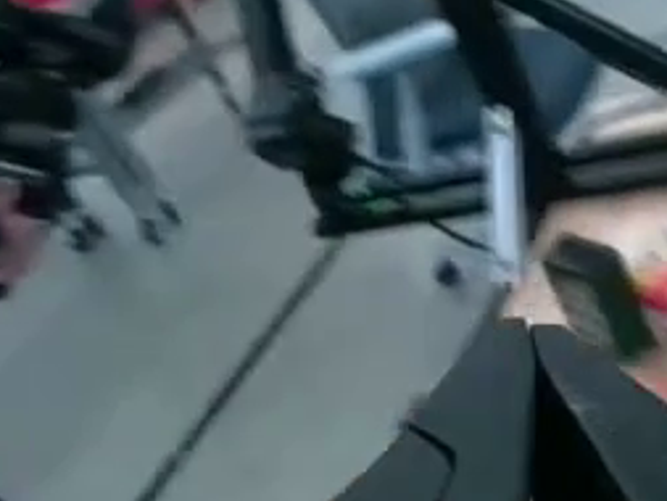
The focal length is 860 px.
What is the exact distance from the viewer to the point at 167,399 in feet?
8.478

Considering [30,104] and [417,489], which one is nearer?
[417,489]

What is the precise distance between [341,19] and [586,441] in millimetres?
1770

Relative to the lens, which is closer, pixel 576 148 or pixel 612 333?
pixel 612 333

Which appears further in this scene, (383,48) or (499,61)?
(383,48)

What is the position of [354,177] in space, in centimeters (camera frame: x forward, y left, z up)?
(91.4, -2.5, 7.8)

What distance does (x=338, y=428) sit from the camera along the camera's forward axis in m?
2.057

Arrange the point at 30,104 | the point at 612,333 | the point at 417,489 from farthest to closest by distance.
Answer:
the point at 30,104 > the point at 612,333 > the point at 417,489

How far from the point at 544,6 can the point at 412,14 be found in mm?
1259

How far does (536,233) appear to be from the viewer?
745mm

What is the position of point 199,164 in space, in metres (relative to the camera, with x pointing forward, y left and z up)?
(4.153, 0.617, 0.410)

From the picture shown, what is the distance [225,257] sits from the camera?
324.4 centimetres

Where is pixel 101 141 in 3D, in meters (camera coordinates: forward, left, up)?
(3.569, 0.912, 0.444)

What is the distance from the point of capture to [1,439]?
2892mm

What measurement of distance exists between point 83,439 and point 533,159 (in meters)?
2.186

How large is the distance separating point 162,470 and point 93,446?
36.7cm

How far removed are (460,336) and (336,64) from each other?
2.543ft

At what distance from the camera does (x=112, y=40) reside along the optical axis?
2.093 ft

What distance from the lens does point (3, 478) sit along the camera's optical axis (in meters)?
2.659

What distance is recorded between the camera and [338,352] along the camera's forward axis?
2340mm

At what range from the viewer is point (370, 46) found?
5.661 ft

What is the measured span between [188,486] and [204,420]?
0.797ft

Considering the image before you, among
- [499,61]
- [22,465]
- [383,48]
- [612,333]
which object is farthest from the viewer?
[22,465]
